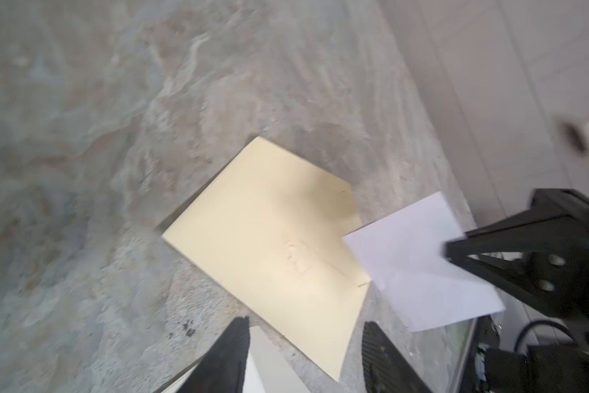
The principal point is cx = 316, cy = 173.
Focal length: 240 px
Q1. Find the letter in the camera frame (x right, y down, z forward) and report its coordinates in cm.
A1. (9.6, 6.0, 20.9)

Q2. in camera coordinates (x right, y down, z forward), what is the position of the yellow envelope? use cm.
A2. (-3.5, 4.5, 24.4)

